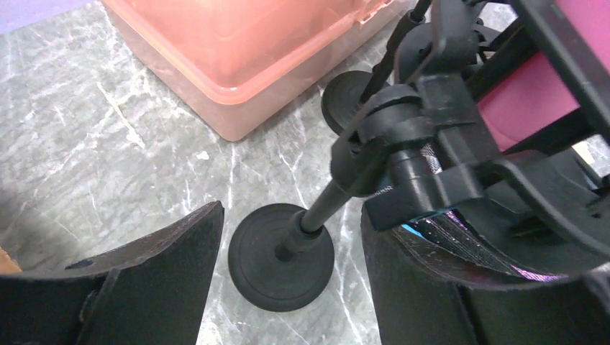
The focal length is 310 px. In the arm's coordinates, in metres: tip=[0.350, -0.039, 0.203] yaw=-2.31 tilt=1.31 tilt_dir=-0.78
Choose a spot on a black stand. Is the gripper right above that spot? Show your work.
Black stand: pixel (281, 255)
Spot straight below the gripper: (271, 264)
Offset right in the picture ≈ 0.008 m
Offset up in the picture ≈ 0.006 m
Picture right, in the arm's axes = (cos(yaw), sin(yaw)) = (cos(-2.31), sin(-2.31)) = (-0.674, -0.739)
Picture up, in the arm's axes = (-sin(yaw), cos(yaw)) = (0.739, -0.674)
Move = offset right * picture right + offset up * picture up = 0.008 * (-0.674, -0.739) + 0.006 * (0.739, -0.674) = (-0.001, -0.010) m
Target = tip + move = (0.350, -0.039) + (-0.001, -0.010) = (0.349, -0.049) m
Distance to move = sqrt((-0.001)^2 + (-0.010)^2) = 0.010 m
Lined up (within 0.02 m)? 0.010 < 0.02, so yes
